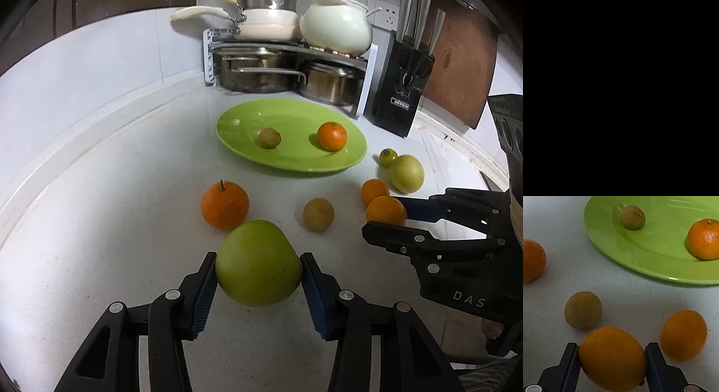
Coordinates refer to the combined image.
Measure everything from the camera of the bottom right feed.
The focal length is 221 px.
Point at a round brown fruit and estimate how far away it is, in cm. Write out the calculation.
Location: (583, 310)
Opposite edges: (574, 328), (592, 292)
Size in pixels = √((592 - 574)² + (328 - 292)²) = 40 px
Actual size ≈ 2.9 cm
Depth = focal length · actual size / size in pixels = 221 · 2.9 / 40 = 16.0 cm
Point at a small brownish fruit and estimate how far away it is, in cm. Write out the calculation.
Location: (632, 217)
Opposite edges: (619, 217), (645, 217)
Size in pixels = 645 - 619 = 26 px
Actual size ≈ 2.8 cm
Depth = focal length · actual size / size in pixels = 221 · 2.8 / 26 = 23.8 cm
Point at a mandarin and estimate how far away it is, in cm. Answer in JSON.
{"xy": [708, 239], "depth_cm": 18.1}
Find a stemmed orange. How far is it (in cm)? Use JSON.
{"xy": [525, 260], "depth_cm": 18.1}
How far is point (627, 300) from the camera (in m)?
0.18
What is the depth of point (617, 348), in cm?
10.2
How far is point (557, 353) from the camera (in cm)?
15.3
